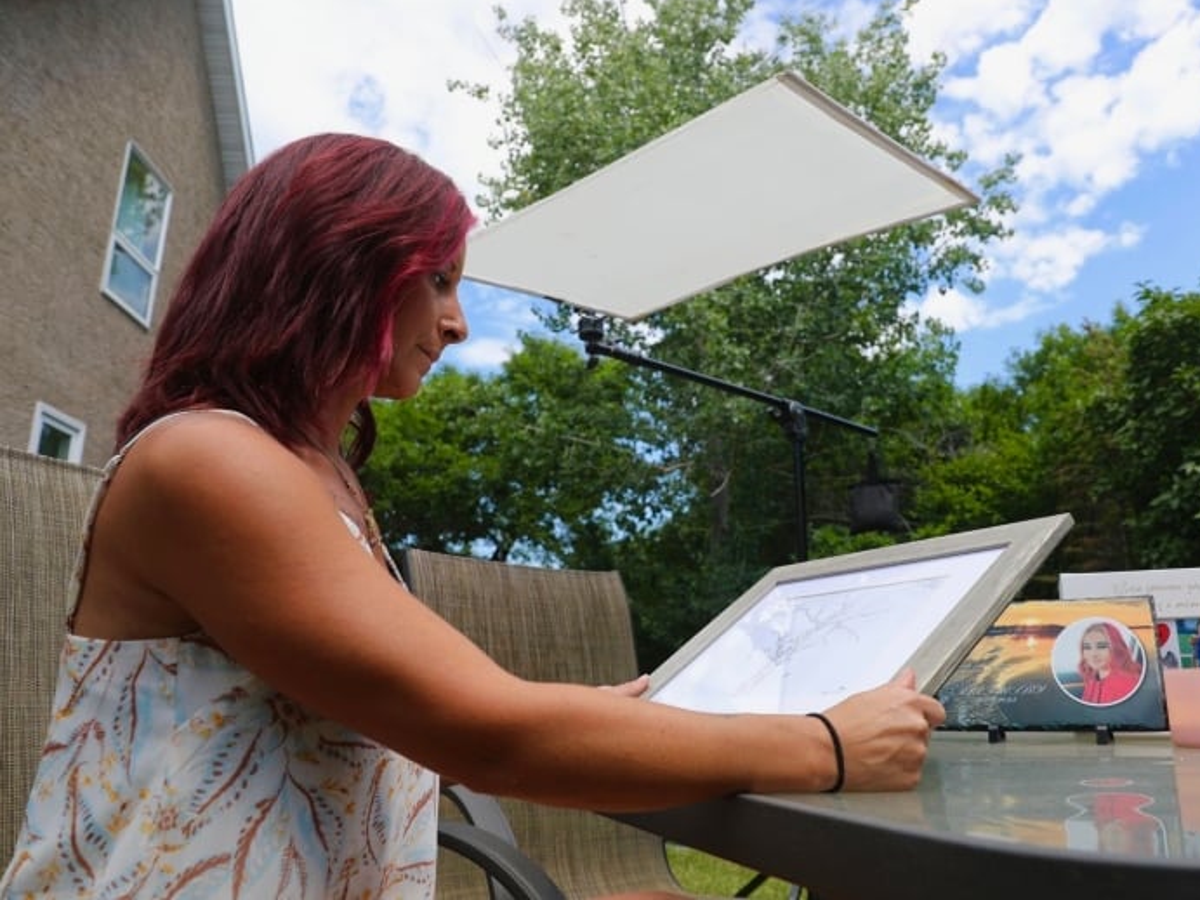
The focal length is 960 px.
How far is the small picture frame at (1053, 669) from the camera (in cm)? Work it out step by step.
Endpoints: (938, 691), (1163, 682)
Actual size ≈ 33.1 cm
Size in pixels = sqrt((1163 - 938)^2 + (691 - 682)^2) = 225 px
Distance = focal length * actual size / size in pixels = 960 * 33.1 / 225 = 141.2 cm
